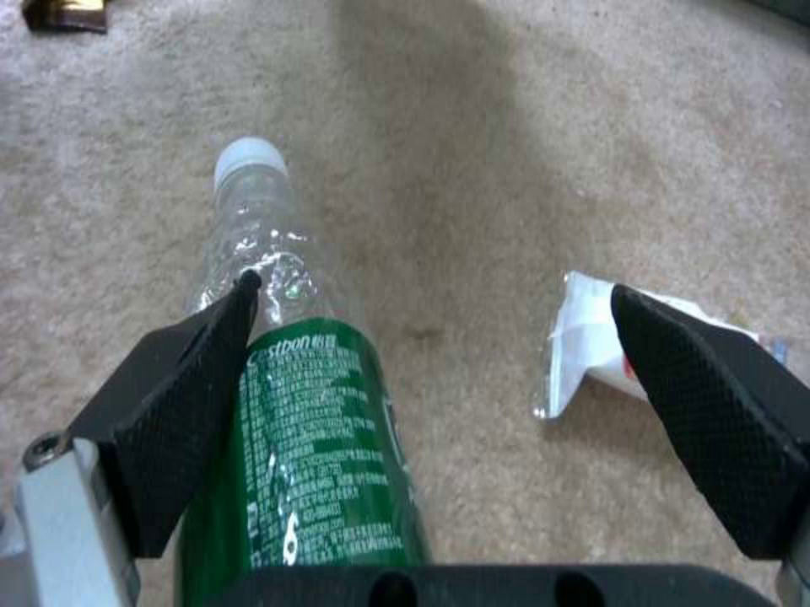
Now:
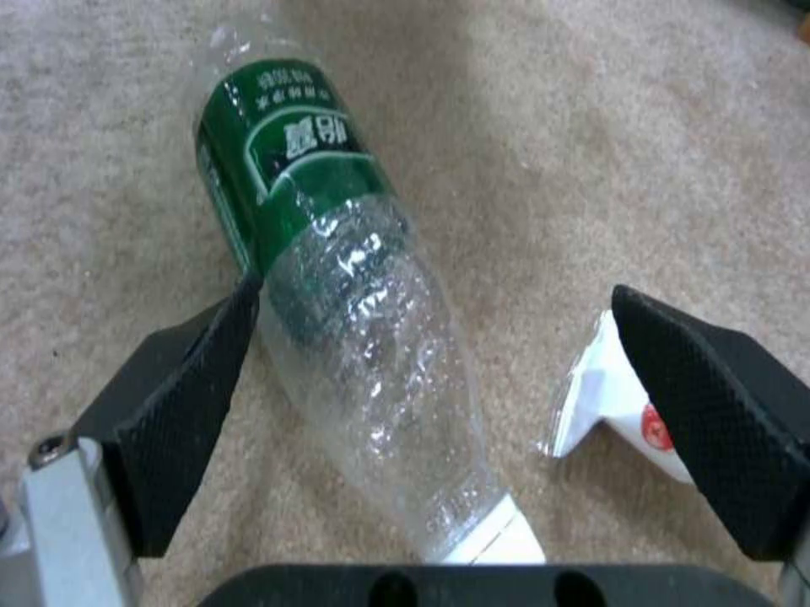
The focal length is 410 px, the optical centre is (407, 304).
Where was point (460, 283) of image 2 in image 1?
[537, 308]
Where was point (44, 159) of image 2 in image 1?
[148, 206]
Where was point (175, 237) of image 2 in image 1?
hidden
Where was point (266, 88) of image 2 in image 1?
moved
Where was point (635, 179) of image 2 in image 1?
[682, 202]
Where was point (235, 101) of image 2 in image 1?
moved
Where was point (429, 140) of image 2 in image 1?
[490, 172]
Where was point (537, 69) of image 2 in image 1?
[578, 99]
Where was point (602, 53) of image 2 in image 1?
[635, 81]
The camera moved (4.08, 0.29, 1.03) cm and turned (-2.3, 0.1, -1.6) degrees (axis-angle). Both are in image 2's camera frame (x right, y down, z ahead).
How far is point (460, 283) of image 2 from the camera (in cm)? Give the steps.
Same point in image 1: (537, 308)
Lens distortion: small
Corrected for the turn = (537, 308) rotated by (2.3, -0.1, 1.6) degrees = (536, 295)
Disparity in x = 536 − 460 = 76 px
Pixels from centre = 536 − 407 = 129 px
Depth = (focal length × move right − pixels from centre × move ahead) ÷ disparity = (410 × 4.08 − 129 × 1.03) ÷ 76 = (1672.8 − 132.87) ÷ 76 = 1539.93 ÷ 76 = 20.3 cm
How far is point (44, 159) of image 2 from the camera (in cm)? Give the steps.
Same point in image 1: (148, 206)
Lens distortion: small, but non-square pixels can throw off triangulation
Depth ≈ 18.1 cm
